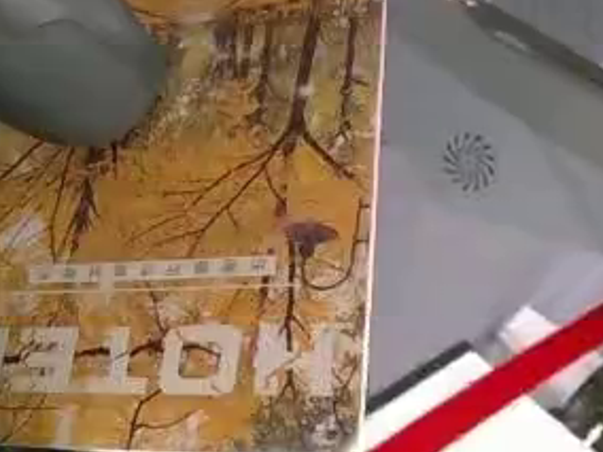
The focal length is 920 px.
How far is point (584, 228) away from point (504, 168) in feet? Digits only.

0.5

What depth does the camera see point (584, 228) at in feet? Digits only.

4.5

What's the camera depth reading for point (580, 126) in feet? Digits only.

4.6

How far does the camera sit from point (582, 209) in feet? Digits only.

4.5

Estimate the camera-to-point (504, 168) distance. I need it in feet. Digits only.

4.7

